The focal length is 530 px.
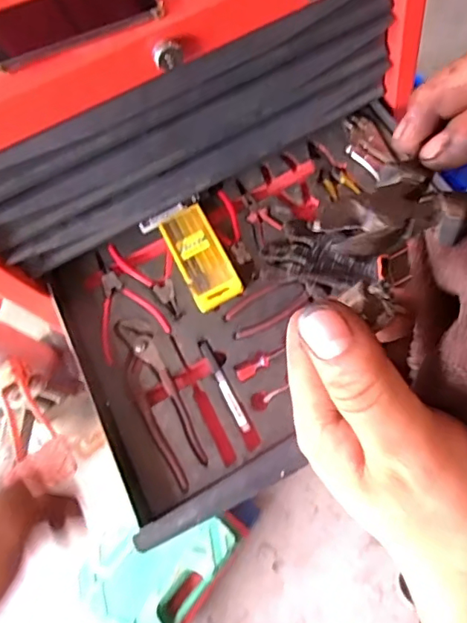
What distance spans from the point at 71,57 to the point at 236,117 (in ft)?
0.750

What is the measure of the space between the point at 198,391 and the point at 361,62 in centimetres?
50.2

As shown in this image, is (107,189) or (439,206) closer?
(439,206)

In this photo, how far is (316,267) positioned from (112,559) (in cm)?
78.2

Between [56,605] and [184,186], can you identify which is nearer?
[184,186]

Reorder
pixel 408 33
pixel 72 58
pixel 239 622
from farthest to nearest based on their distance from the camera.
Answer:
pixel 239 622, pixel 408 33, pixel 72 58

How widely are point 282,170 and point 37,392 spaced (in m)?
0.770

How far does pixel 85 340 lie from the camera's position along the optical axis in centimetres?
80.5

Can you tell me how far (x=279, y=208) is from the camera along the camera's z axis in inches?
31.18

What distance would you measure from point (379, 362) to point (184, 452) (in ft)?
1.898

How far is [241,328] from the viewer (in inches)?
29.61

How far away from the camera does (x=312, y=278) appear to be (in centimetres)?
71.3

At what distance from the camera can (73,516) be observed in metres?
0.511

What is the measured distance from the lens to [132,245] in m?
0.829

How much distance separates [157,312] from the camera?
785mm

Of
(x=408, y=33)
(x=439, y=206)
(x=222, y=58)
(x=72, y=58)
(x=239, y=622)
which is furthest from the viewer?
(x=239, y=622)

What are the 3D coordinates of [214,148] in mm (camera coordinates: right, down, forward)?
(-25, -223, 703)

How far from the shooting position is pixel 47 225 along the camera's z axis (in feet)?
2.313

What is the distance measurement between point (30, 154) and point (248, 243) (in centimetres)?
31.8

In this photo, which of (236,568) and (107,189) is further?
(236,568)

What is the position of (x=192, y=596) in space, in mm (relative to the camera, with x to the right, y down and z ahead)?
(-68, 543, 1136)

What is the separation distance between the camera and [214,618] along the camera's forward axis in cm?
126.2

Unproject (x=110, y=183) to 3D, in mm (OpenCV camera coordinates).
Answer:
(-151, -164, 677)
